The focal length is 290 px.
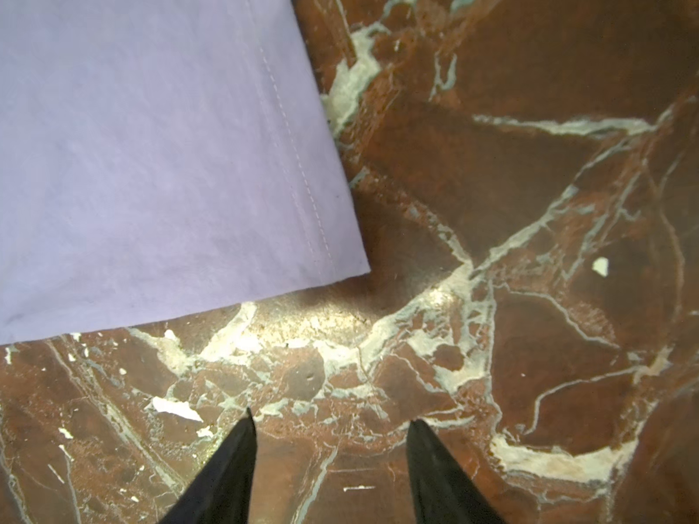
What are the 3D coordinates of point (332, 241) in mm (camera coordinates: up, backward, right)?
(8, -120, -7)

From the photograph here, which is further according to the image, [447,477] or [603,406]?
[603,406]

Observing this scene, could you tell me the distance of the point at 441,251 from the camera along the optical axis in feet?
0.395

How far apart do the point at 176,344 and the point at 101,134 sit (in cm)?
9.0

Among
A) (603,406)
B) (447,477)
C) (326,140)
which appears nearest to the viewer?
(447,477)

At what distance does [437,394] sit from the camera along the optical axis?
0.462 feet

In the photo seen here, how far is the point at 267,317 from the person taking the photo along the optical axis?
13.1 centimetres

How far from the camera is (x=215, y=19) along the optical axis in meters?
0.097

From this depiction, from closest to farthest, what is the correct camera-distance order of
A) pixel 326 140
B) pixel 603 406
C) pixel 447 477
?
pixel 447 477 < pixel 326 140 < pixel 603 406

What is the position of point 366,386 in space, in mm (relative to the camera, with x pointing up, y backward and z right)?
(-55, -141, 7)

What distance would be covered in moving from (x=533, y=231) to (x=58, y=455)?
0.274 meters

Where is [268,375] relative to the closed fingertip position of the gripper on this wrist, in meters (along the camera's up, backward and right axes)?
(-0.001, -0.047, -0.032)

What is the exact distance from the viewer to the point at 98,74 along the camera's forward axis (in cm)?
10.2

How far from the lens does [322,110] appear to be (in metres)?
0.106

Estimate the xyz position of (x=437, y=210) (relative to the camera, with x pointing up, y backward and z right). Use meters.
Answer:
(0.018, -0.116, 0.033)

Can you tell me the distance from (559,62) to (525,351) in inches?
4.02

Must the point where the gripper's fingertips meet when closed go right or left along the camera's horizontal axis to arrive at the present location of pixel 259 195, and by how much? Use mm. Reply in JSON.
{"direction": "left", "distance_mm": 28}

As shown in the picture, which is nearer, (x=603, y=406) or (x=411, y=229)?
(x=411, y=229)

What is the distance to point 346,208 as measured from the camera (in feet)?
0.380

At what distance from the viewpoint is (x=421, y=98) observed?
104 mm

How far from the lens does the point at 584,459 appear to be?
14.9 centimetres

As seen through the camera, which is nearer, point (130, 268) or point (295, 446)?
point (130, 268)

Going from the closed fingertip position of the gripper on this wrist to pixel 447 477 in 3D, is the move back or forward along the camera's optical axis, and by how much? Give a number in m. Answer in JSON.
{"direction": "back", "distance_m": 0.024}

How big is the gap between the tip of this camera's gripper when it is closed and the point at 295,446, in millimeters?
75

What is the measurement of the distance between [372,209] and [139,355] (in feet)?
0.431

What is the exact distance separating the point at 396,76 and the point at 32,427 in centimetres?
25.5

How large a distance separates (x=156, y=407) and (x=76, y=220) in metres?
0.095
